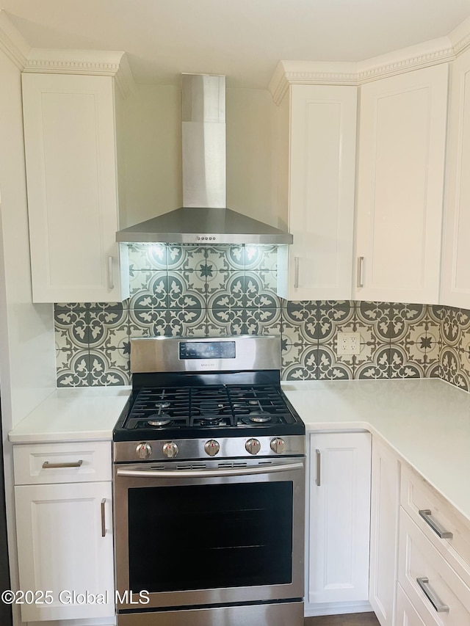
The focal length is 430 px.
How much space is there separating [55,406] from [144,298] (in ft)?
2.21

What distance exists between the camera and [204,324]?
2.28m

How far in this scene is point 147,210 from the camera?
7.25 feet

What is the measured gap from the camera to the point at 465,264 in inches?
64.9

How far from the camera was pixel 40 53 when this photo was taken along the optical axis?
70.2 inches

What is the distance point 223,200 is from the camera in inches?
82.9

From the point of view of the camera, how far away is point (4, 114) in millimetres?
1637

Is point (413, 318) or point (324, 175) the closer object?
point (324, 175)

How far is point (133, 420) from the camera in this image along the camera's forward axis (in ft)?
5.83

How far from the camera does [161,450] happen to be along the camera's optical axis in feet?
5.49

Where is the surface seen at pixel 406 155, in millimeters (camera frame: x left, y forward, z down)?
(-735, 1834, -677)

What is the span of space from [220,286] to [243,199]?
18.6 inches

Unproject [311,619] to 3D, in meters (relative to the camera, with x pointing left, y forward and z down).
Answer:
(-0.34, 1.90, 1.36)

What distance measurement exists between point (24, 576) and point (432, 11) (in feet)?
8.57

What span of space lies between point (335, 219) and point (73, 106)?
1253mm

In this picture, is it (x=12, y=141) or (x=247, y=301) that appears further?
(x=247, y=301)

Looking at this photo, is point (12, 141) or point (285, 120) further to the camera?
point (285, 120)

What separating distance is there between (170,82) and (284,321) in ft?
4.40

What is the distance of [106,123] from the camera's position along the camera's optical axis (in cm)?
185

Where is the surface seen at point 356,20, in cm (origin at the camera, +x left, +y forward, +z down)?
(-45, 157, -107)

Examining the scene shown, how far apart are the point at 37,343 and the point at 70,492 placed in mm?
694
